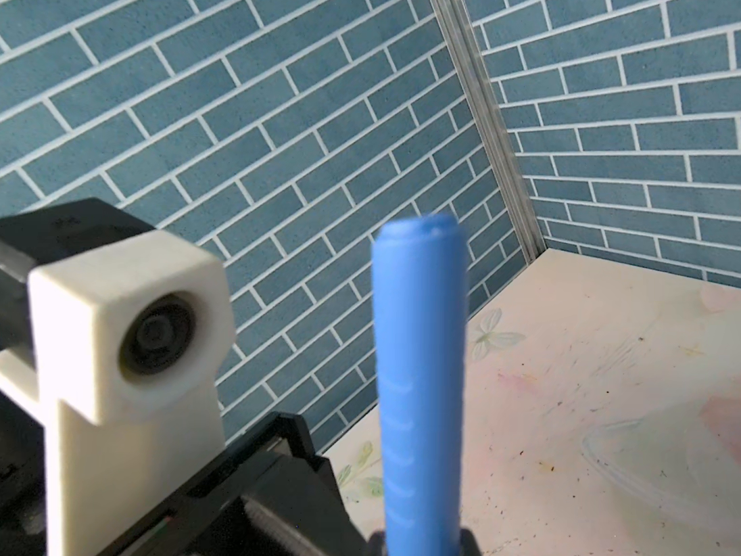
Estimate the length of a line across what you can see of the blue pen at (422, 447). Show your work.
Physical span ~ 1.2 cm
Edge pixels: (382, 447), (461, 447)
Span in pixels = 461 - 382 = 79 px
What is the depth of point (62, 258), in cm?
9.3
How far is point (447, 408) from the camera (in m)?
0.067
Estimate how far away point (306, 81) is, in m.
0.626
